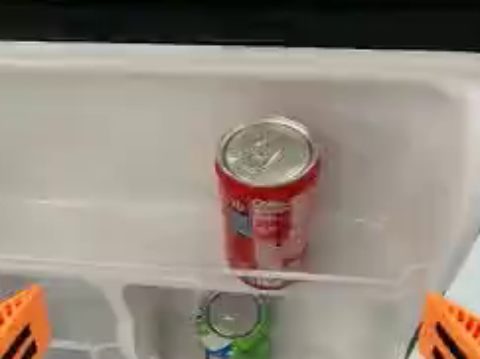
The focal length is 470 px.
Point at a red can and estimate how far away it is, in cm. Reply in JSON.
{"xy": [267, 198], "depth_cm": 23.7}
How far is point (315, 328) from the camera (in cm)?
42.7
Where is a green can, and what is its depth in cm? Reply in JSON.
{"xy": [234, 344], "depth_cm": 37.7}
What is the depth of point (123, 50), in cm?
24.7
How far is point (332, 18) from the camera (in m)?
0.227
